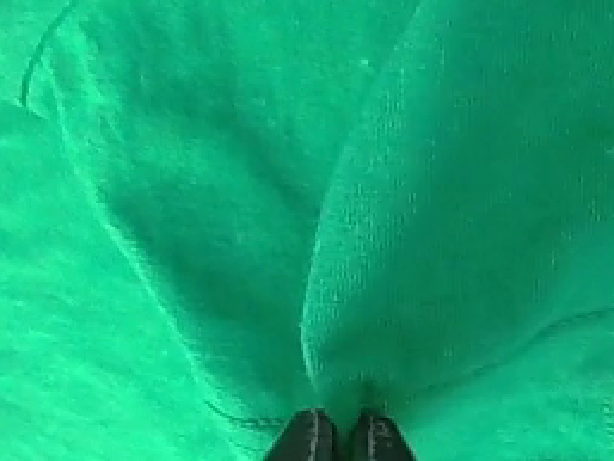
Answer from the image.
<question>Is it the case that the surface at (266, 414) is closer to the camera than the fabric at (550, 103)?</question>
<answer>no</answer>
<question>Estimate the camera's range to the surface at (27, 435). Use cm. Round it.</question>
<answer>27 centimetres</answer>
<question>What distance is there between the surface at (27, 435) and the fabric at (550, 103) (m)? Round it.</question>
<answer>0.19 metres</answer>
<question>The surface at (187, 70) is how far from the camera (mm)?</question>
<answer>168 millimetres</answer>
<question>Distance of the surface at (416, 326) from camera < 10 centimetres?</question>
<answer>no</answer>
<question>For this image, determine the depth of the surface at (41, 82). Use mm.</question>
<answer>189 millimetres</answer>
